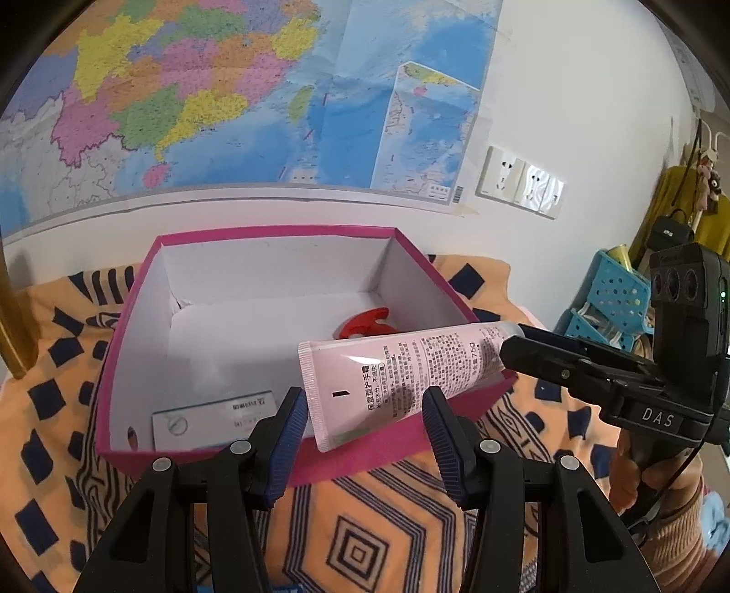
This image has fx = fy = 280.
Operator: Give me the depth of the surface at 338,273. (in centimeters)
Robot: 36.2 cm
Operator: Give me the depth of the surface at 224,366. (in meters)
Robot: 0.262 m
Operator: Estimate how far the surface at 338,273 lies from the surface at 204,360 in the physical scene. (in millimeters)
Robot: 199 mm
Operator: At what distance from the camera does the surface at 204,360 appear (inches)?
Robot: 10.3 in
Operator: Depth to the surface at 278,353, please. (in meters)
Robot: 0.292 m
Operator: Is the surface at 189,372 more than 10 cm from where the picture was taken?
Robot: yes
